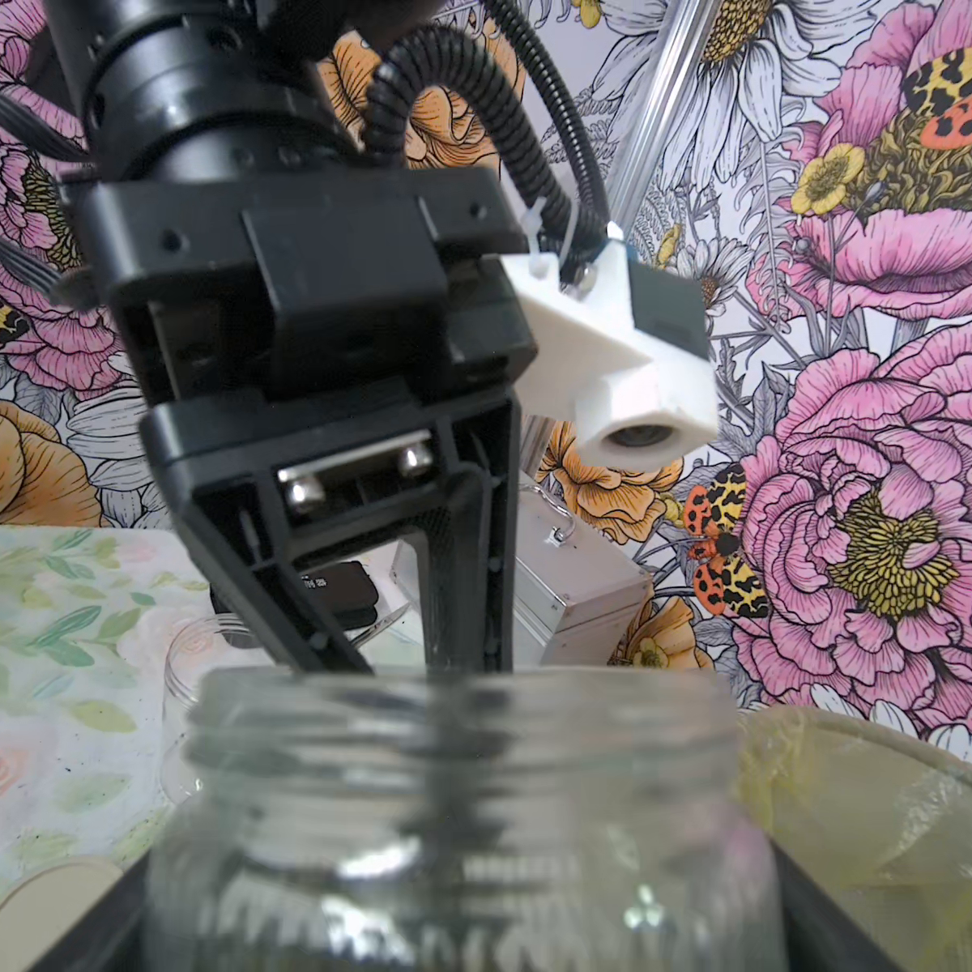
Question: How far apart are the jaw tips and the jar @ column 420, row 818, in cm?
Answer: 3.9 cm

